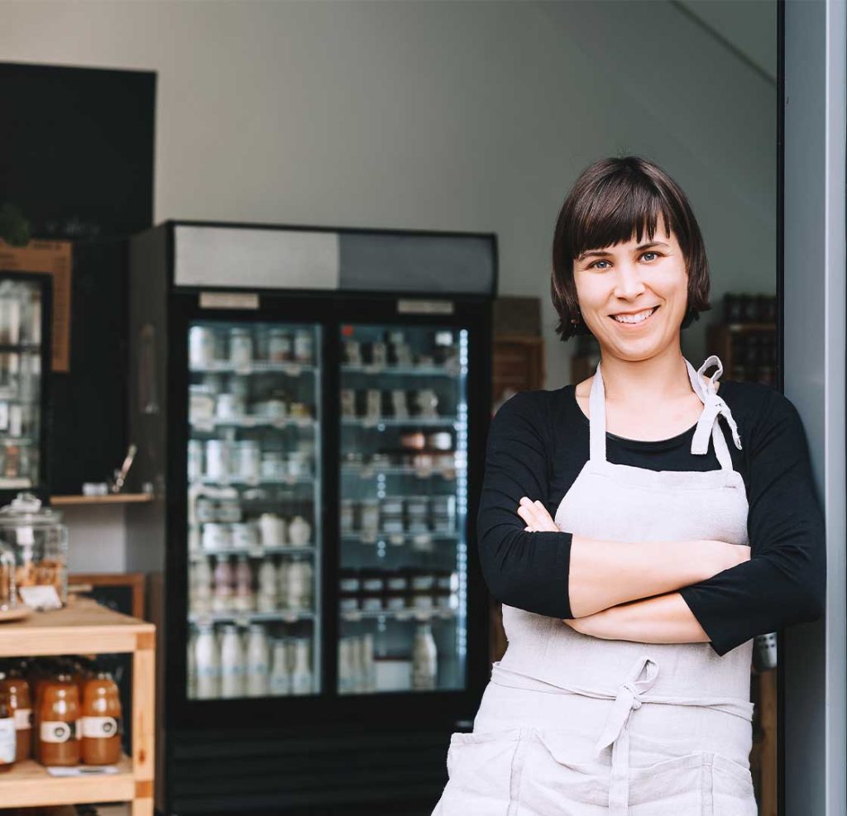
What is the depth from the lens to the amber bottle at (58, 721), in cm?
297.1
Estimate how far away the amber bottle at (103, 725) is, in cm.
298.4
